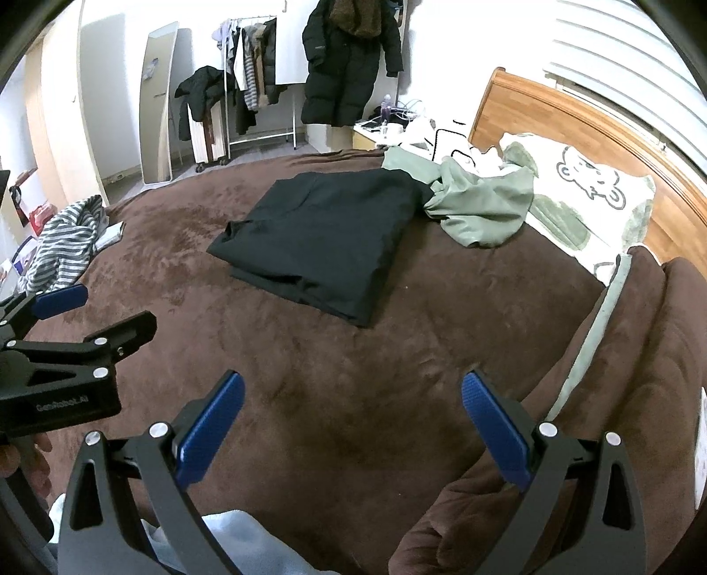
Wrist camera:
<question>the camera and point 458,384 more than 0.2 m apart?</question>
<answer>yes</answer>
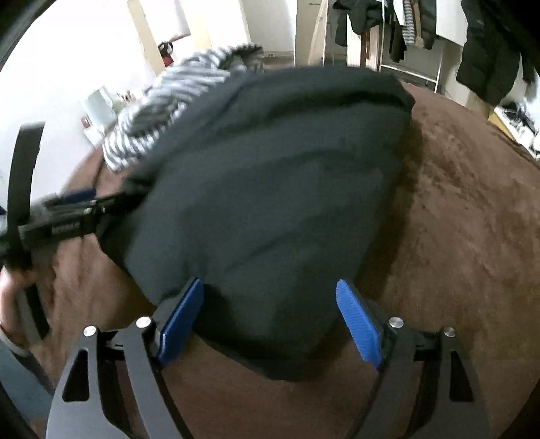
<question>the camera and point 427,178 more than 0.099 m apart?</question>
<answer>yes</answer>
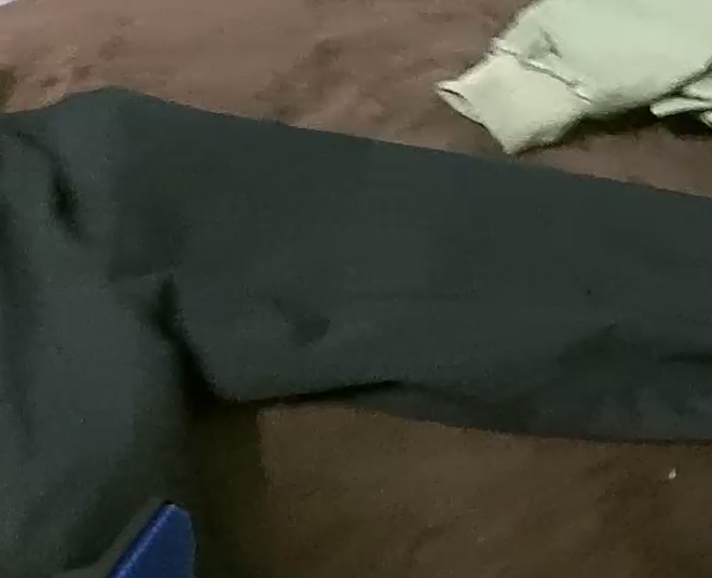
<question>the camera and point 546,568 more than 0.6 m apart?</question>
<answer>no</answer>
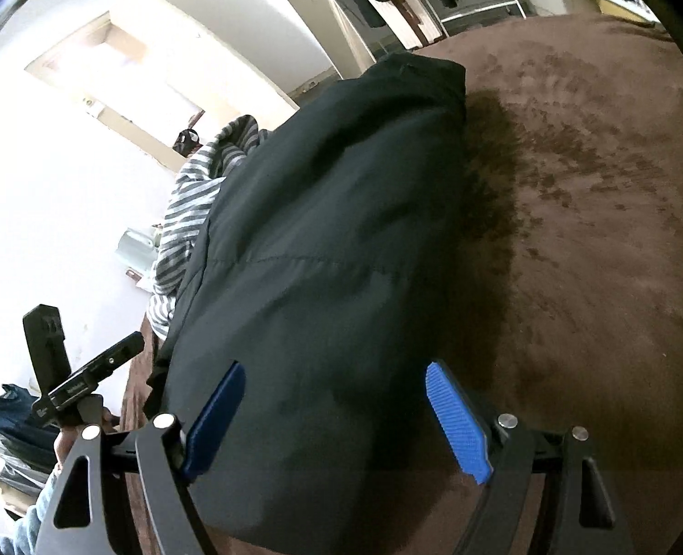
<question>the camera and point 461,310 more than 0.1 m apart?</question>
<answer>yes</answer>
